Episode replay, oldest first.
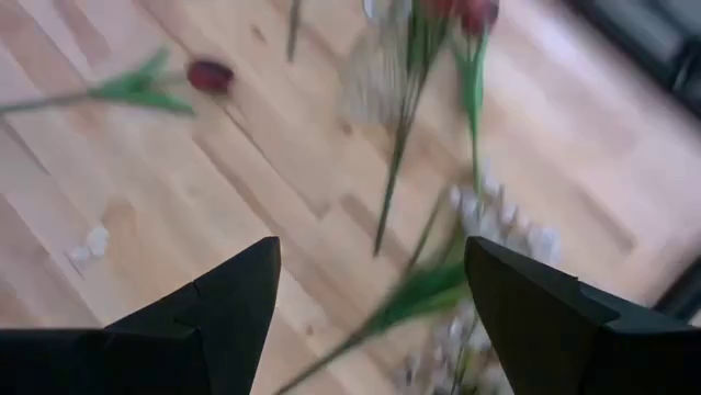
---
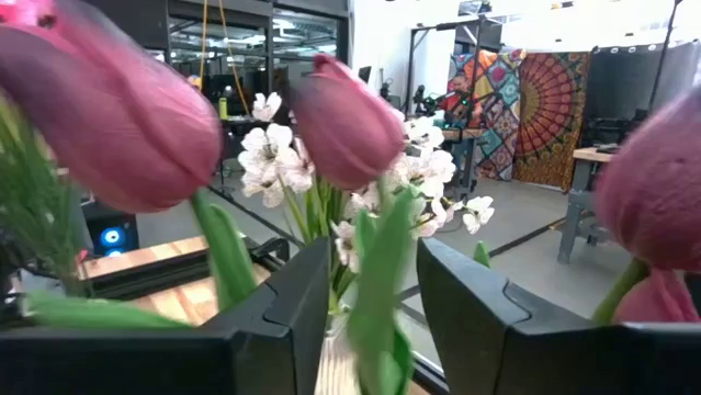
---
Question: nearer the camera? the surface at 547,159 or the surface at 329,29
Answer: The surface at 547,159 is closer.

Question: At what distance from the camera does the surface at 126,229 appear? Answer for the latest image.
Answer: Its depth is about 1.881 m.

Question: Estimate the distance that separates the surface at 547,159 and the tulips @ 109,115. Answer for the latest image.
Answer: Best guess: 4.883 m.

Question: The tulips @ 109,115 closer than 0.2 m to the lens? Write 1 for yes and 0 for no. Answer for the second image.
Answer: 1

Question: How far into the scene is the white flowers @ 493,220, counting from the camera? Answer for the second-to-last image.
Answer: Looks like 0.358 m.

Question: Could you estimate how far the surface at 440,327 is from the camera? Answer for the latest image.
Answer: The depth is 0.087 m.

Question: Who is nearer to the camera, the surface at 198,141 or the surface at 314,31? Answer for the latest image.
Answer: The surface at 198,141 is the nearer one.

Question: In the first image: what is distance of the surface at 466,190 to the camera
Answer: Somewhere near 0.362 m.

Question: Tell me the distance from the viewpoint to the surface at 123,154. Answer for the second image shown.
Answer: Maybe 0.072 m.

